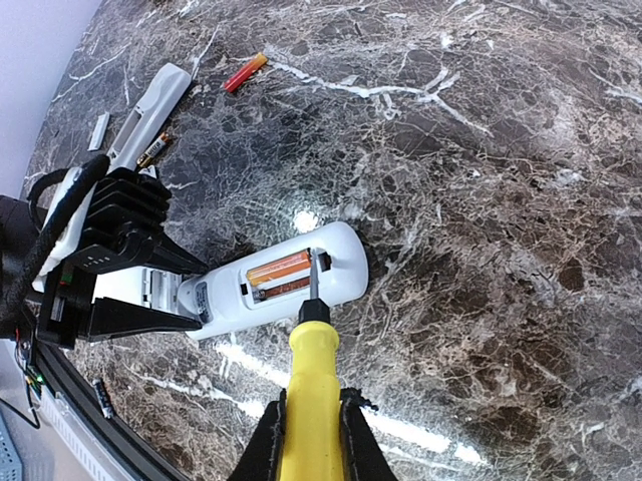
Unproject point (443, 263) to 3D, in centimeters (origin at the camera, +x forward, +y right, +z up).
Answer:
(17.8, 7.2, -1.2)

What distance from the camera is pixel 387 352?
184 mm

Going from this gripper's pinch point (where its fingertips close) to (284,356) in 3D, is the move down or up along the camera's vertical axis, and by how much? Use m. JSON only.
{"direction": "down", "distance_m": 0.022}

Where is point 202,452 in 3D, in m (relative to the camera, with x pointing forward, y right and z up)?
(0.227, -0.086, -0.167)

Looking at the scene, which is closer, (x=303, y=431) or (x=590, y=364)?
(x=303, y=431)

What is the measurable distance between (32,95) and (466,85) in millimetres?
749

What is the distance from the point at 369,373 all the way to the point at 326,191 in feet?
0.373

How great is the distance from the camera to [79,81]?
0.454 m

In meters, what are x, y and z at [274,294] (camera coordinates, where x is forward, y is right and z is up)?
(0.203, -0.022, -0.032)

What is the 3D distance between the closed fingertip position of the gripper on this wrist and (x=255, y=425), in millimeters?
145

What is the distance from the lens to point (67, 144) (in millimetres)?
418

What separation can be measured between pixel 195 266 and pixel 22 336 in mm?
440

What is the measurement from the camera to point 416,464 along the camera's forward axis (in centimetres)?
16.3

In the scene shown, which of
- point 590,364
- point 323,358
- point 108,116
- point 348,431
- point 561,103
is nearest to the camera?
point 348,431

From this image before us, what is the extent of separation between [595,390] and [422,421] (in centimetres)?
10.0

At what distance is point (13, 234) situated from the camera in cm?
13.7

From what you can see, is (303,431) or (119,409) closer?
(303,431)

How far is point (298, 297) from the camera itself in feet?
0.631

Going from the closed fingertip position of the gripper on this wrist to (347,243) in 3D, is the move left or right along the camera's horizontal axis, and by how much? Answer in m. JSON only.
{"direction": "right", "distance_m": 0.019}

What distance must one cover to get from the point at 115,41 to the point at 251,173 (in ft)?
1.348

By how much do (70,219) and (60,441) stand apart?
45.1 centimetres

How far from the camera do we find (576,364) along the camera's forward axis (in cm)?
13.6

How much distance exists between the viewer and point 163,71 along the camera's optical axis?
0.291 m

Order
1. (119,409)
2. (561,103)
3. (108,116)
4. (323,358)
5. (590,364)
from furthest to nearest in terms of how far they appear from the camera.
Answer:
(108,116)
(119,409)
(561,103)
(590,364)
(323,358)

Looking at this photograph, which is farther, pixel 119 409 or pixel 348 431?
pixel 119 409

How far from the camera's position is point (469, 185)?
0.178 m

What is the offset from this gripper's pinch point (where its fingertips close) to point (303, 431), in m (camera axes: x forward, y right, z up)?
(-0.018, -0.002, 0.005)
